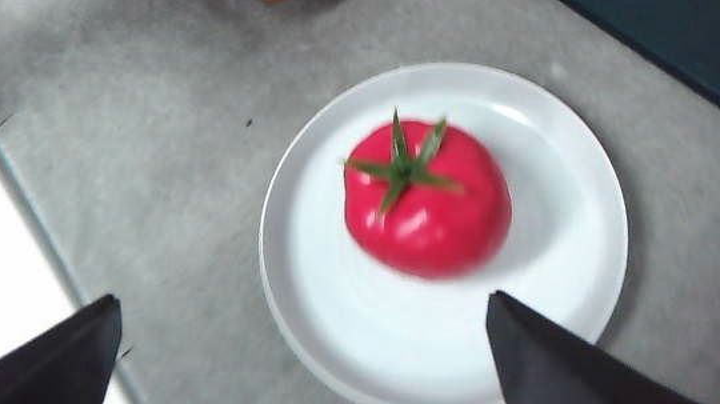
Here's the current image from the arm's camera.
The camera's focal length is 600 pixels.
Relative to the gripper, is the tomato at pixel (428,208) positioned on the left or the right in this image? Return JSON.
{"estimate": "right"}
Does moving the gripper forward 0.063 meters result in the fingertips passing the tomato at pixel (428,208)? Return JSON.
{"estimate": false}
